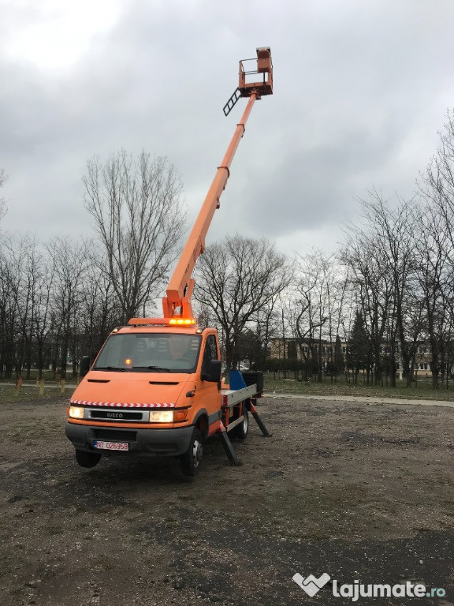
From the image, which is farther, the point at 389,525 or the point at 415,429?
the point at 415,429

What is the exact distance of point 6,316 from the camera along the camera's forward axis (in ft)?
130

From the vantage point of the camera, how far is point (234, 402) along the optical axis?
26.9ft

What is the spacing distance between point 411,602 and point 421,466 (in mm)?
4699

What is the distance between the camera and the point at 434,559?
4.03 m

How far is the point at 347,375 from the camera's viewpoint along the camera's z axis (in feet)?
164

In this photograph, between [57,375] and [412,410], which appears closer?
[412,410]

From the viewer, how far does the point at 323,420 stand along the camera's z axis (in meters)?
12.7

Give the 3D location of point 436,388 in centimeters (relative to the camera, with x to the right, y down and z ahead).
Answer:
(1424, 582, 3005)

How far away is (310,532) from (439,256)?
2860 cm

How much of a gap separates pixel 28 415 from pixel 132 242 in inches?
696

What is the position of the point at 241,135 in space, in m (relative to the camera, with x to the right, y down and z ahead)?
(0.42, -4.79, 12.62)

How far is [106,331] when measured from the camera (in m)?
37.6

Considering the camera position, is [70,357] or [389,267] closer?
[389,267]

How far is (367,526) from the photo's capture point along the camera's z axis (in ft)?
15.8

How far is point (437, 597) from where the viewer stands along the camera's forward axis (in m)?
3.37

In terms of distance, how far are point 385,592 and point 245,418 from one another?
6.50 meters

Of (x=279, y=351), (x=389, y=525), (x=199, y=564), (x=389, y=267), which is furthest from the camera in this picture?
(x=279, y=351)

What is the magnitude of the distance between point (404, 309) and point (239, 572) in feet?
103

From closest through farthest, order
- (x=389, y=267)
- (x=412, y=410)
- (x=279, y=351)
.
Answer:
1. (x=412, y=410)
2. (x=389, y=267)
3. (x=279, y=351)

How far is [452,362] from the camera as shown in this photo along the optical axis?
3161cm

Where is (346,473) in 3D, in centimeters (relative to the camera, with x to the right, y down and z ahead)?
(191, 271, 705)

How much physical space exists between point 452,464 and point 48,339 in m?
41.8
